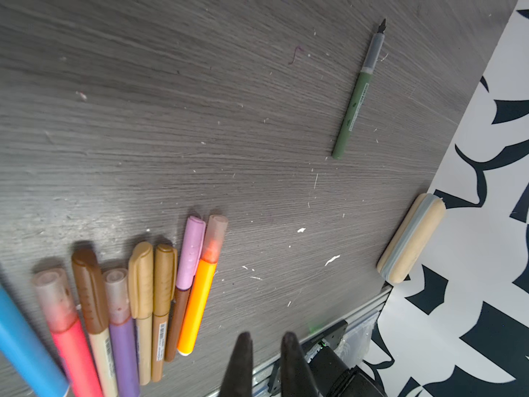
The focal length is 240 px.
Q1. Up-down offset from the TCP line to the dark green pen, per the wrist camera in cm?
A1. 11.3 centimetres up.

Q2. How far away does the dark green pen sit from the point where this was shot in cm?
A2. 22.6 centimetres.

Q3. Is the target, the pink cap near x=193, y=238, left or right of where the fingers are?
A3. Left.

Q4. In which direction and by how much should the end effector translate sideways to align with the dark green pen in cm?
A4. 10.6 centimetres to the right.

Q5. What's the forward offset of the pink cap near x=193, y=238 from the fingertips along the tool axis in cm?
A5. 9.6 centimetres.

